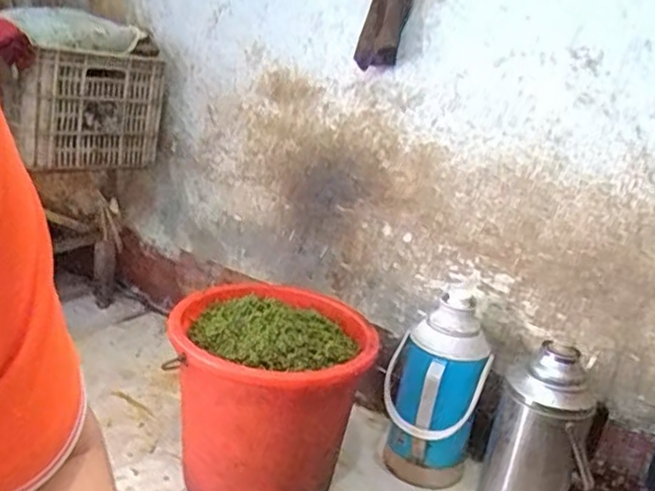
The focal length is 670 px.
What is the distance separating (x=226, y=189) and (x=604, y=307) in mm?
845

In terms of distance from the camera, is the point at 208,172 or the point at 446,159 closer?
the point at 446,159

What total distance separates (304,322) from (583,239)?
0.525 meters

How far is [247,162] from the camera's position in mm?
1504

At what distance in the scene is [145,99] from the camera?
4.932 feet

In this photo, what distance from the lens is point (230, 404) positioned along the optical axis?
1001 mm

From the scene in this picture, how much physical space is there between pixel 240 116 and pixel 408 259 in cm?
48.8

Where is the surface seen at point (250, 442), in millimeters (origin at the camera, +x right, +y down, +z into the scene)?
(-117, 301, 1021)

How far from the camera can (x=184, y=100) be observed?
60.86 inches

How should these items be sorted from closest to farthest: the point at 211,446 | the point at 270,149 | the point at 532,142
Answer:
the point at 211,446 < the point at 532,142 < the point at 270,149

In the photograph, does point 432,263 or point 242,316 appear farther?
point 432,263

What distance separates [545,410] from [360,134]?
2.034ft

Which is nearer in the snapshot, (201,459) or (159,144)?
(201,459)

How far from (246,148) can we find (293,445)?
692 mm

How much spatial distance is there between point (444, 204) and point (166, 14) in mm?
762

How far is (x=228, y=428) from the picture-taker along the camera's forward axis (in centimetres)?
101.8

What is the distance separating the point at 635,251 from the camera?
118.0 cm

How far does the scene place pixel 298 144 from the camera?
1409 millimetres

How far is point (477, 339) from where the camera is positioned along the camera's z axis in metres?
1.207

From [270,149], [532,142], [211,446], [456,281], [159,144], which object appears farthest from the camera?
[159,144]

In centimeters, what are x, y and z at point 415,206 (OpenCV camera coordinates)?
(17.3, -7.7, 133.1)

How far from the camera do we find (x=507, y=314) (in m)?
1.296

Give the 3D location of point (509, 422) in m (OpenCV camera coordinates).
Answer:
(0.309, 0.301, 1.136)
